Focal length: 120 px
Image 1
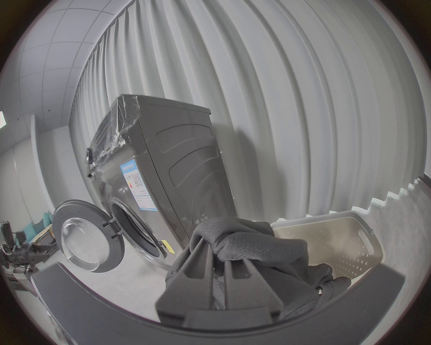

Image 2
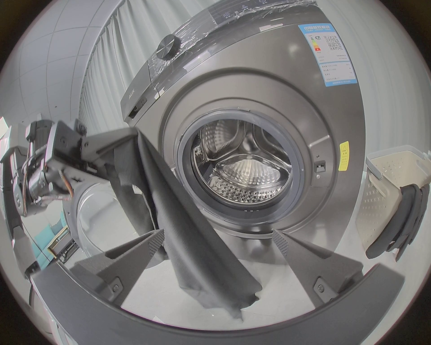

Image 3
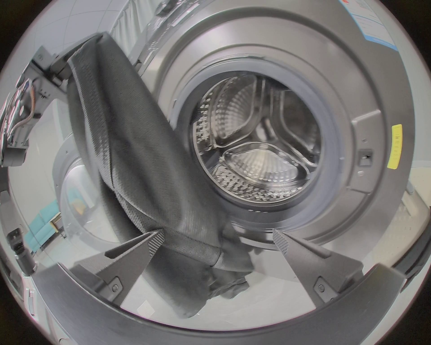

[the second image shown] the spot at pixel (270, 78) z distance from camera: 14.3 centimetres
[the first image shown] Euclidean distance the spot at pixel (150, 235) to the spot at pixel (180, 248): 12.8 centimetres
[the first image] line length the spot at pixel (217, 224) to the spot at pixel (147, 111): 25.3 centimetres
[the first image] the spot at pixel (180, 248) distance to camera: 24.0 centimetres
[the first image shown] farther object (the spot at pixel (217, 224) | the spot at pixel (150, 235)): the spot at pixel (150, 235)
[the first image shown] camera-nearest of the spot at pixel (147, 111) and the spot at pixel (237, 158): the spot at pixel (147, 111)
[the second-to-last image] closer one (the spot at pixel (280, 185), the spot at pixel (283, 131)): the spot at pixel (283, 131)
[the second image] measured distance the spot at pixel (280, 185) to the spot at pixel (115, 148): 60.5 centimetres
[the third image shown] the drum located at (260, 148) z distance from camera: 45.0 centimetres
